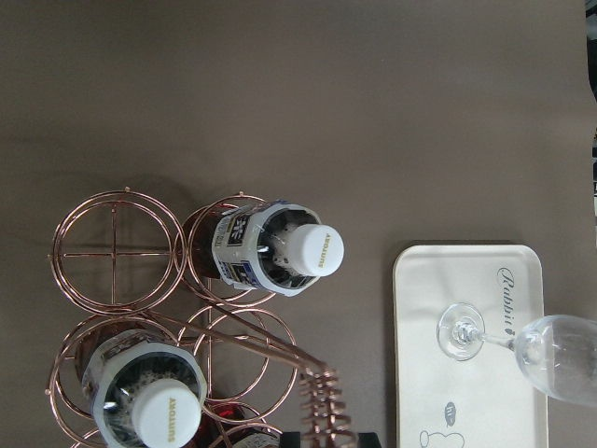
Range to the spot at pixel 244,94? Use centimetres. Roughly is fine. 47 centimetres from the camera.
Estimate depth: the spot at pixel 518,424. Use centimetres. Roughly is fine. Roughly 55 centimetres from the viewpoint.
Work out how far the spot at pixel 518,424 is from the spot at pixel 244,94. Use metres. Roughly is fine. Roughly 0.53 metres.
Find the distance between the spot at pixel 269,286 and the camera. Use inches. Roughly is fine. Its depth is about 11 inches.
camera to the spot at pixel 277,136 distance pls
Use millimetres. It's 474 millimetres away.
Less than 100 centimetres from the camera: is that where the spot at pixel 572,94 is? yes
